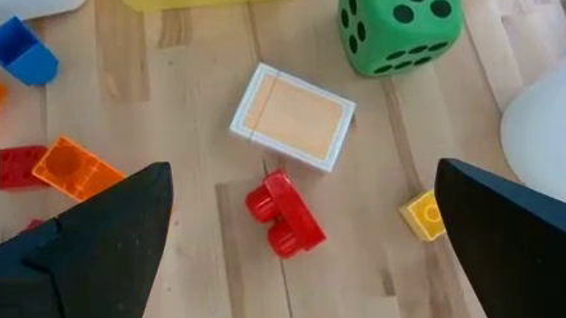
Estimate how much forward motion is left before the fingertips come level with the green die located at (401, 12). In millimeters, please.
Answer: 234 millimeters.
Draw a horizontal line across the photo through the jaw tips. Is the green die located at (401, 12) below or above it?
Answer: Above.
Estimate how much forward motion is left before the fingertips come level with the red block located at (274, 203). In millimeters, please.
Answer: 181 millimeters.
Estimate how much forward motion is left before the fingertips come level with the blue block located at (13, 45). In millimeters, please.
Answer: 224 millimeters.
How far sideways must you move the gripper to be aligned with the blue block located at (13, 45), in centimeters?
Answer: 21.2 centimeters to the left.
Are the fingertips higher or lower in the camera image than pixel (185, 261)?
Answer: Higher.
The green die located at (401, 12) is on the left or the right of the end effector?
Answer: Right.
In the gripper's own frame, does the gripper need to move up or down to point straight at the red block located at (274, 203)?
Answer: Down.
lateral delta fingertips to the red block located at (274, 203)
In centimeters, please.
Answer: 1.1 centimeters to the left.
